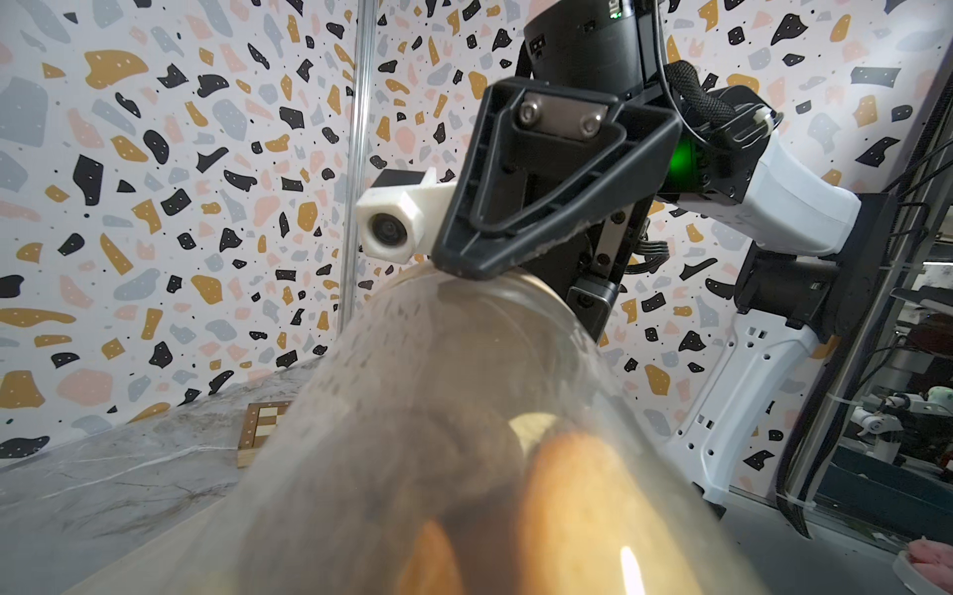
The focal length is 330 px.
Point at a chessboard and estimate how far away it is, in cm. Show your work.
Pixel: (263, 414)
Edge pixels: (237, 464), (271, 401)
Size in the image = sqrt((271 - 237)^2 + (464 - 401)^2) = 72 px
Actual size: about 11.0 cm
Depth = focal length * actual size / size in the image = 330 * 11.0 / 72 = 50.4 cm
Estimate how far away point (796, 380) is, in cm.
55.8
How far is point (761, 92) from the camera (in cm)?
55.2
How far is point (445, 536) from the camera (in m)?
0.045
